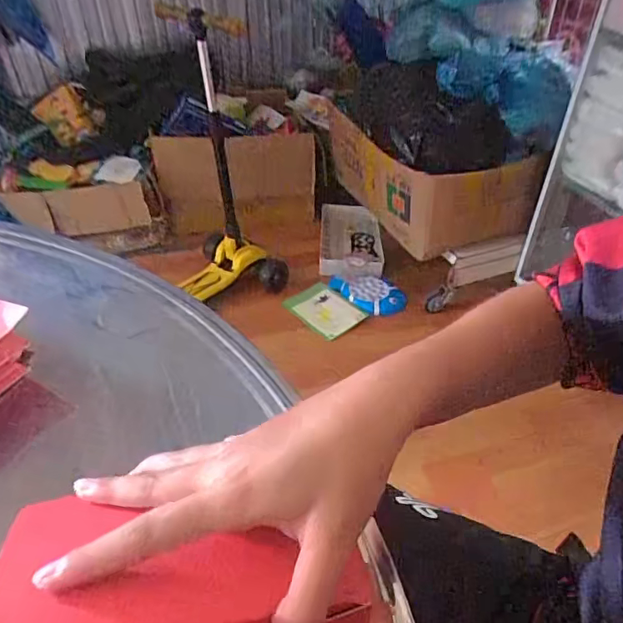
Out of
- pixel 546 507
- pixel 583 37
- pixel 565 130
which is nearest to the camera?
pixel 546 507

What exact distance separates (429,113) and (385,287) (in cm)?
59.4

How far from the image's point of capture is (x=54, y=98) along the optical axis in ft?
6.901

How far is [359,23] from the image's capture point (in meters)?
2.284

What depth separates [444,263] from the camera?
5.762 ft

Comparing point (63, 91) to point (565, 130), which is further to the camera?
point (63, 91)

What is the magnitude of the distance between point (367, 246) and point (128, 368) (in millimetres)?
1540

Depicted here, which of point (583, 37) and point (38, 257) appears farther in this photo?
point (583, 37)

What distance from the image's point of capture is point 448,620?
0.397m

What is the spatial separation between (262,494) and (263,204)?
1.847 meters

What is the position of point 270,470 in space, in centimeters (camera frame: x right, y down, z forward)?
(-1.6, 6.5, 21.3)

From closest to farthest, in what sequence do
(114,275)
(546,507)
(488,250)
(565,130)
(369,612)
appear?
1. (369,612)
2. (114,275)
3. (546,507)
4. (565,130)
5. (488,250)

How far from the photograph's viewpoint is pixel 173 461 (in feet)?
0.871

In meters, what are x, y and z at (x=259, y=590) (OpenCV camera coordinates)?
(-0.021, 0.116, 0.213)

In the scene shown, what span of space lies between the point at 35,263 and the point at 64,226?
5.242 ft

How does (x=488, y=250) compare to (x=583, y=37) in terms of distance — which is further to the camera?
(x=583, y=37)

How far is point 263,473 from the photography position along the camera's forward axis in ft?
0.699

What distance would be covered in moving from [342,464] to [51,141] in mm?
1998

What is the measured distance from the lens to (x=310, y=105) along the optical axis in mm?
2234

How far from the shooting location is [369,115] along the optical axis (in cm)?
167.9

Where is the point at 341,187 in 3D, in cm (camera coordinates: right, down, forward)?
(12.5, -47.6, 207.2)

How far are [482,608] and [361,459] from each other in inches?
11.00

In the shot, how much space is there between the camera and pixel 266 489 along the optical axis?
211 millimetres
